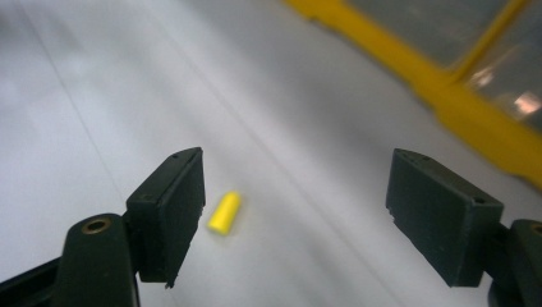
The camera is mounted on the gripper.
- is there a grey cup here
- no
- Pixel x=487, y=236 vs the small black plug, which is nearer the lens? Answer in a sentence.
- I can't answer that: there isn't a small black plug in the photo.
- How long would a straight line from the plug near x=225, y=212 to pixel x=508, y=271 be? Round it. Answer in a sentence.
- Going straight from the plug near x=225, y=212 to pixel x=508, y=271 covers 5 in.
